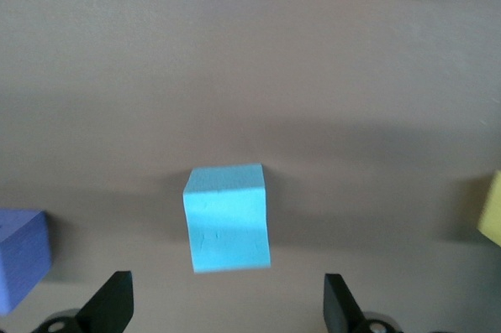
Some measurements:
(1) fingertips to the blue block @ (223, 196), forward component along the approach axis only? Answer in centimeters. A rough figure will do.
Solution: Approx. 6 cm
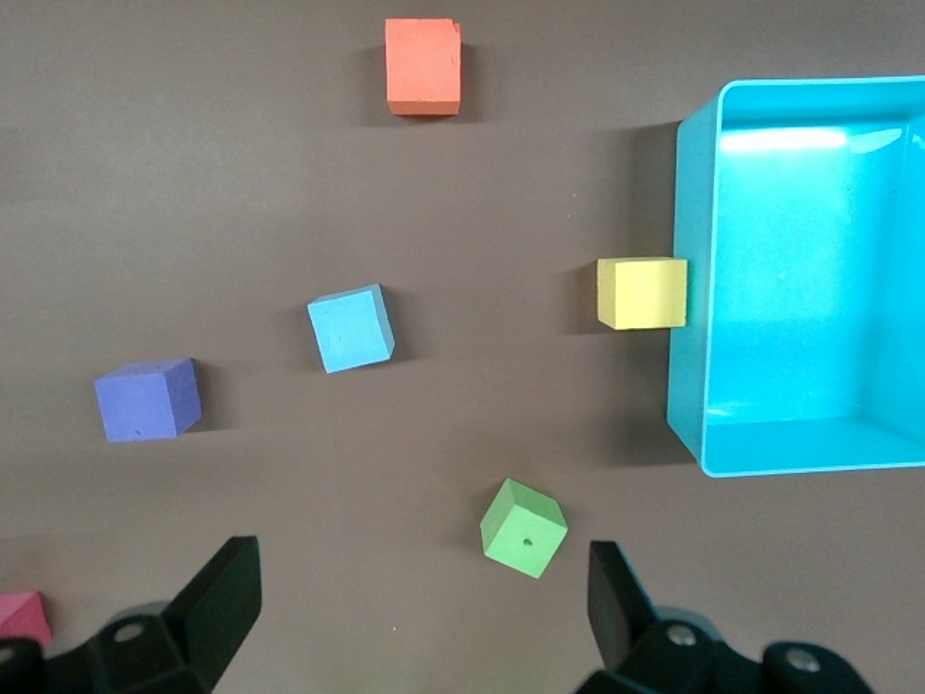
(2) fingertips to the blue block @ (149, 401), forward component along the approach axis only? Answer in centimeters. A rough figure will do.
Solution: Approx. 32 cm
